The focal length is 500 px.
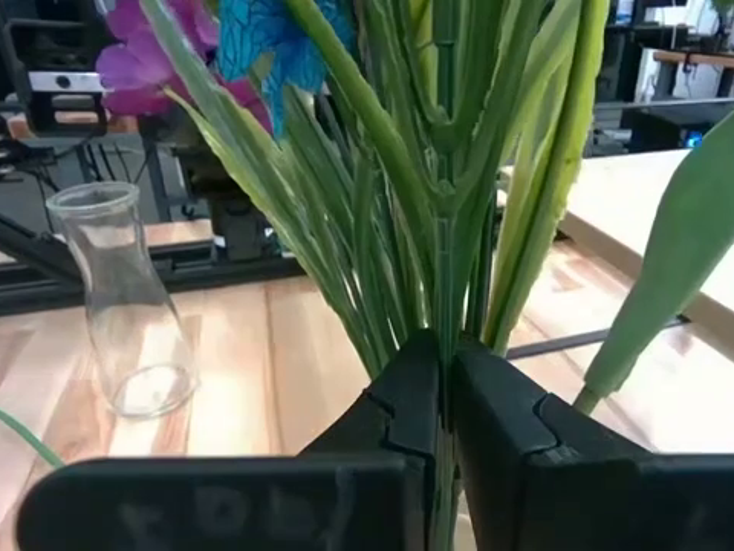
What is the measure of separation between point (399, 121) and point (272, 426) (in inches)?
10.20

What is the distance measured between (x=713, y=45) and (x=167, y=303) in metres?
3.47

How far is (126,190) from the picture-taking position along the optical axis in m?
0.29

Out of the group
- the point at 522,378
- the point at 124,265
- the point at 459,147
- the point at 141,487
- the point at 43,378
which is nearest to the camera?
the point at 141,487

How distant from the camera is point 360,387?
345 millimetres

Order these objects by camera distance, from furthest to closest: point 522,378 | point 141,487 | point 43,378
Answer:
point 43,378
point 522,378
point 141,487

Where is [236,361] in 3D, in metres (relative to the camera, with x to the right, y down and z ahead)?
(-0.096, 0.064, 0.379)

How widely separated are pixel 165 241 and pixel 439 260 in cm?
50.7

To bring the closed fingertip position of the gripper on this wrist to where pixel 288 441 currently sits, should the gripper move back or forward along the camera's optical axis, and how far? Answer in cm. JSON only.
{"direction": "forward", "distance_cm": 19.9}

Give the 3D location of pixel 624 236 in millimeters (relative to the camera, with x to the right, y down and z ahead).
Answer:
(109, -17, 202)

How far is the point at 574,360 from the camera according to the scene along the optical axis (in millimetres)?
359

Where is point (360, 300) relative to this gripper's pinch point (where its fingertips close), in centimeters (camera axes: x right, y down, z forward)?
(-2.1, -1.1, 1.3)

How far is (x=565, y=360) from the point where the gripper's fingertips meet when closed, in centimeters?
28.6

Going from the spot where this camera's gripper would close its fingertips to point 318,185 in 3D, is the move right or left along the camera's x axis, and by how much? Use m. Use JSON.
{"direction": "left", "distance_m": 0.030}

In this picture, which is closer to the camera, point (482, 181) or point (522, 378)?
point (522, 378)

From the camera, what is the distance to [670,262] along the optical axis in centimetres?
8.9

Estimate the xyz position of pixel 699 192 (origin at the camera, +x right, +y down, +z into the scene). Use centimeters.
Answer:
(5.9, -1.5, 8.3)

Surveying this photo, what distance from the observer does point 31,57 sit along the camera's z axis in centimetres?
26.6

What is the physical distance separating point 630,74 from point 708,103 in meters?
0.80

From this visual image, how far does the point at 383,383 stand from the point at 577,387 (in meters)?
0.30

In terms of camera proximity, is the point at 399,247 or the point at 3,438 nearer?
the point at 399,247

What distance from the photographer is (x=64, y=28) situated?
0.868ft

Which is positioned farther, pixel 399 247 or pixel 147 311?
pixel 147 311

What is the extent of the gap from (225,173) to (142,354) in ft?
0.58

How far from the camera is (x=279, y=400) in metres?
0.34

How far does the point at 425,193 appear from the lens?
0.10 meters

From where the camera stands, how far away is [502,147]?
99 mm
